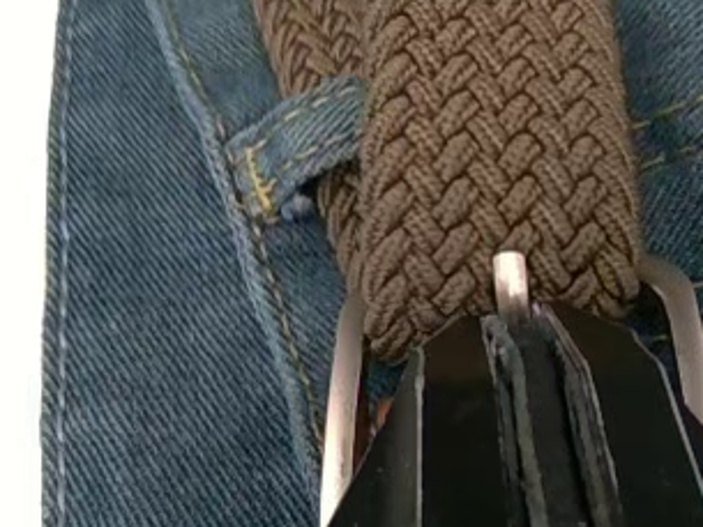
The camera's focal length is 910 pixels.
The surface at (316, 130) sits 4.6 in from the camera.
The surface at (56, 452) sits 4.7 in from the camera.
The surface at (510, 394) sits 2.8 in from the camera.
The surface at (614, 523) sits 2.3 in from the camera.
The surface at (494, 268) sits 3.7 in from the camera.
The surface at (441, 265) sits 3.8 in from the camera.
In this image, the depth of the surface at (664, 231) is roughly 4.2 in.
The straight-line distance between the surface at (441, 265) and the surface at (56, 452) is 2.2 in.
